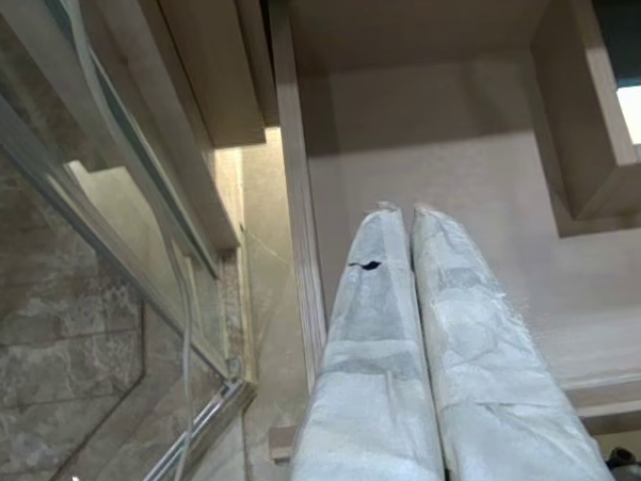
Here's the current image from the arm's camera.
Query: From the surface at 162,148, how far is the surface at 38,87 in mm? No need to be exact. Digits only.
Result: 259
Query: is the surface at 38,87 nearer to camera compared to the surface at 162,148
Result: Yes
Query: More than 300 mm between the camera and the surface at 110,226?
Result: Yes
